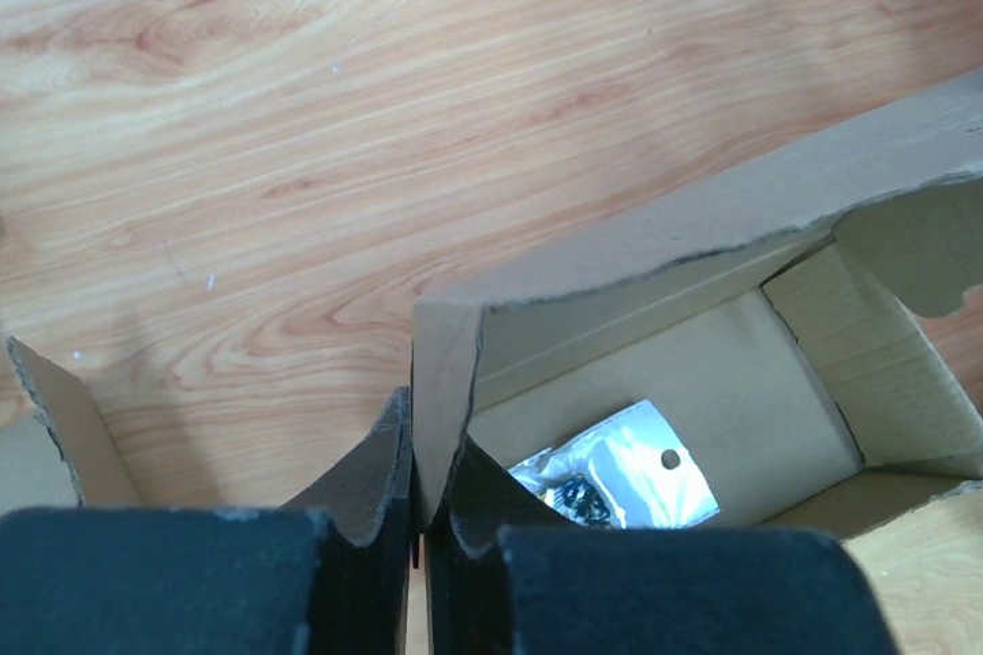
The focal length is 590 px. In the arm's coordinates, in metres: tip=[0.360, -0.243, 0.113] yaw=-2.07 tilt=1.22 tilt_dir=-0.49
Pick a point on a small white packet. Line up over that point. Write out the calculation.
Small white packet: pixel (620, 478)
Where the gripper would land: (419, 454)
Error right in the image ≈ 0.078 m
Error up in the image ≈ -0.010 m
Image right, in the arm's axes = (cos(yaw), sin(yaw)) = (cos(-2.07), sin(-2.07)) = (-0.479, -0.878)
Image up, in the arm's axes = (-sin(yaw), cos(yaw)) = (0.878, -0.479)
Move = error right * image right + error up * image up = 0.078 * (-0.479, -0.878) + (-0.010) * (0.878, -0.479) = (-0.046, -0.064) m
Target = tip + move = (0.360, -0.243) + (-0.046, -0.064) = (0.314, -0.307) m
Distance to move = sqrt((-0.046)^2 + (-0.064)^2) = 0.079 m
Lined up before moving (within 0.02 m)? 0.079 >= 0.02, so no
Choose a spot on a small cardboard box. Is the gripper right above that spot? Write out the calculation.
Small cardboard box: pixel (833, 392)
Where the gripper would land: (419, 454)
Error right in the image ≈ 0.174 m
Error up in the image ≈ 0.027 m
Image right, in the arm's axes = (cos(yaw), sin(yaw)) = (cos(-2.07), sin(-2.07)) = (-0.479, -0.878)
Image up, in the arm's axes = (-sin(yaw), cos(yaw)) = (0.878, -0.479)
Move = error right * image right + error up * image up = 0.174 * (-0.479, -0.878) + 0.027 * (0.878, -0.479) = (-0.060, -0.166) m
Target = tip + move = (0.360, -0.243) + (-0.060, -0.166) = (0.300, -0.409) m
Distance to move = sqrt((-0.060)^2 + (-0.166)^2) = 0.177 m
Lined up (within 0.02 m)? 0.177 >= 0.02, so no
